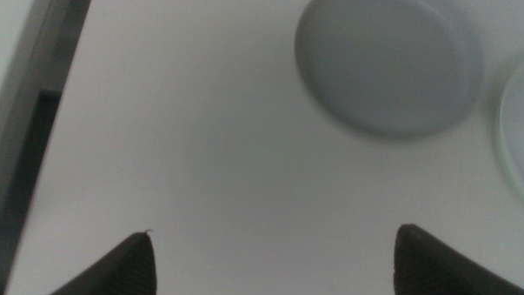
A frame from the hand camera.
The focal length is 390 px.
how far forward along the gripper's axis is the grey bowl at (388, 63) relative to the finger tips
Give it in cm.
31.0cm.
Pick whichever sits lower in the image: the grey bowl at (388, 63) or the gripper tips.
The gripper tips.
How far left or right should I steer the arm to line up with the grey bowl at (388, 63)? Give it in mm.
Right by 126mm.
